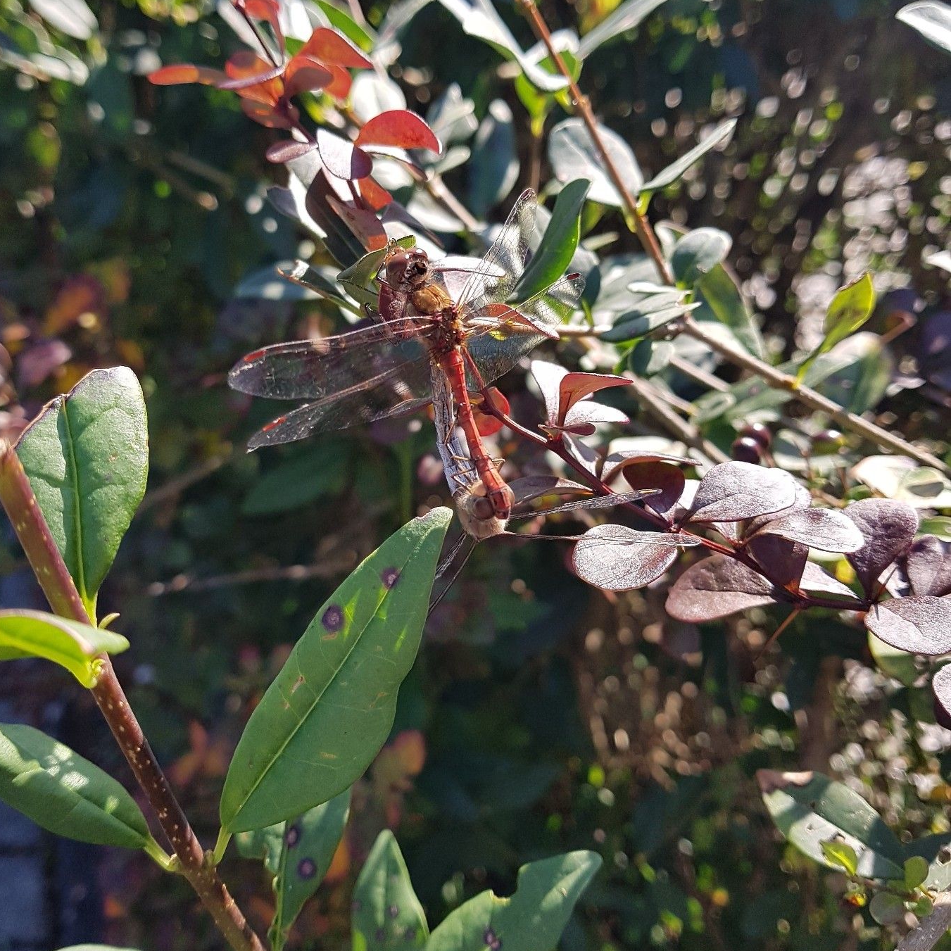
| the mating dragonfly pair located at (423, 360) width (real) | 5.5 cm |
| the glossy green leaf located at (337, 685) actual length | 4.7 cm |
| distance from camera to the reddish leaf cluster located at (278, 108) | 18.6 cm |
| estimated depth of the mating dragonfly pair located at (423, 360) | 18.5 cm |
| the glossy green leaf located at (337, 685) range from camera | 15.4 cm |
